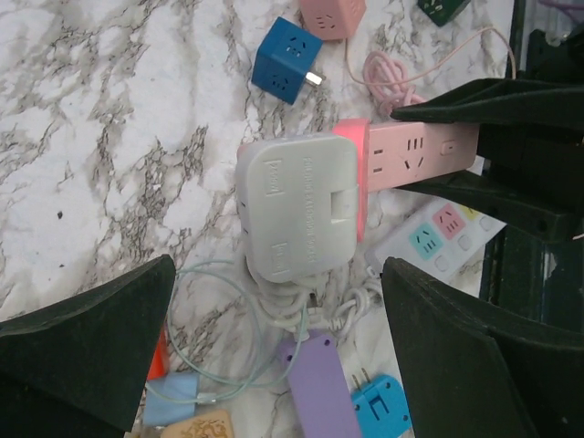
Q: Suppose someone stood far beyond both objects, looking straight back toward the camera. Which would be nearer to them, the pink plug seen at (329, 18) or the grey-white adapter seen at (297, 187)?
A: The pink plug
Q: Using a heat-style depth colormap where near is light and far is dark, would the pink plug or the grey-white adapter be the darker patch? Answer the pink plug or the grey-white adapter.
A: The pink plug
